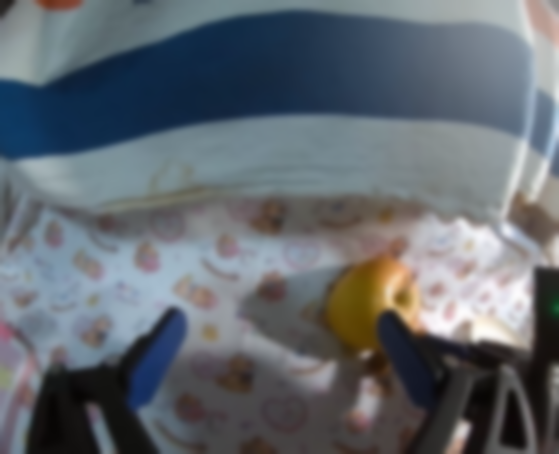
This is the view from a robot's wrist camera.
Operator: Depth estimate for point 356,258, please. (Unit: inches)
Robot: 9.1
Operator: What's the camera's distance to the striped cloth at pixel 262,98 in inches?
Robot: 4.3
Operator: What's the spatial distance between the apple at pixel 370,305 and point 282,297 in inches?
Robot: 3.7
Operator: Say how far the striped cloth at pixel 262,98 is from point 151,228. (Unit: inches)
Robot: 6.3
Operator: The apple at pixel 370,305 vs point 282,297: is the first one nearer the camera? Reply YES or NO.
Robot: YES
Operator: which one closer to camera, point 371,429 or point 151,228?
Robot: point 371,429
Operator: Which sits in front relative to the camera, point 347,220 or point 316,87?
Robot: point 316,87
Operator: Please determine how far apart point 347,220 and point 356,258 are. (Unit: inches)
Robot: 1.9
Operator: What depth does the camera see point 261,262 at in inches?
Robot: 8.9
